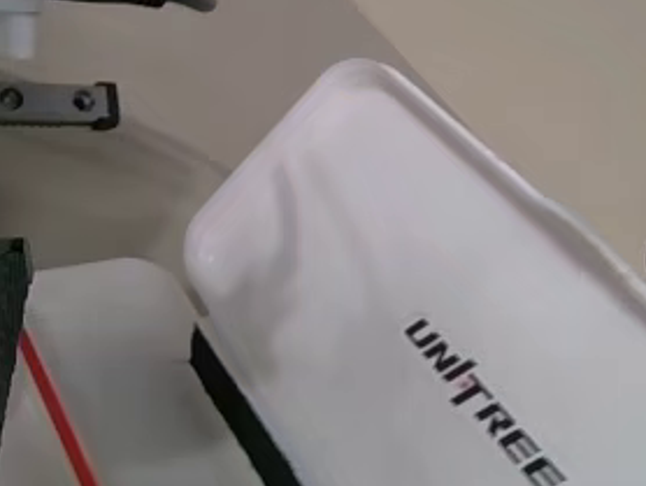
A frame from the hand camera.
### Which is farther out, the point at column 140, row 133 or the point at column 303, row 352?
the point at column 140, row 133

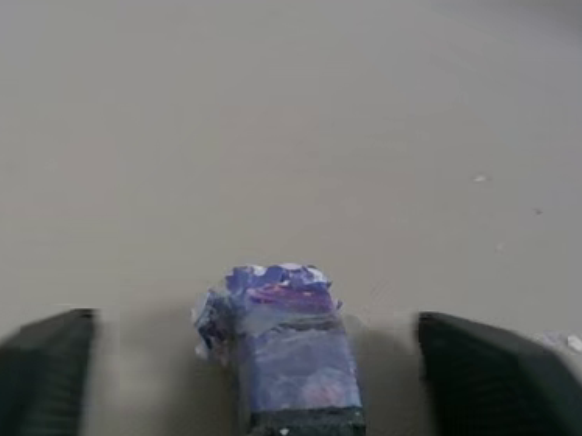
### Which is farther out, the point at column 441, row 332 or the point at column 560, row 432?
the point at column 441, row 332

